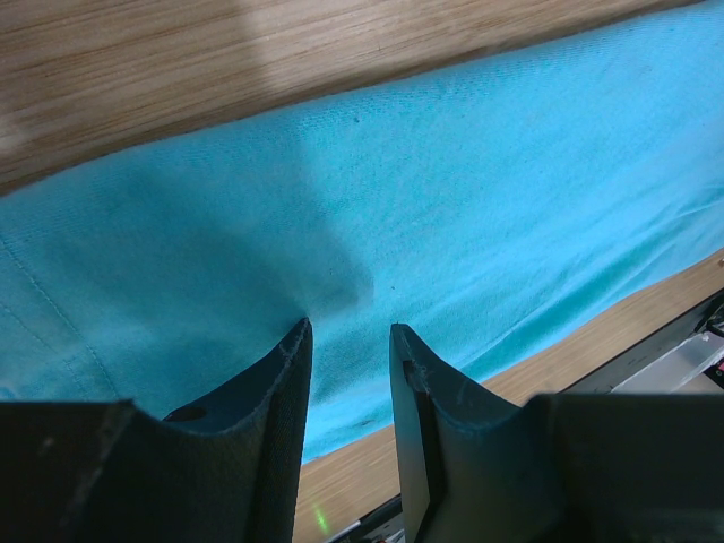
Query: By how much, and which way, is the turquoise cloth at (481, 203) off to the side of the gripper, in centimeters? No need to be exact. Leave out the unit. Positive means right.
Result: +4
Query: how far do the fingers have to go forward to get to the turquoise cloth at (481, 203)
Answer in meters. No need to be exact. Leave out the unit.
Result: 0.04
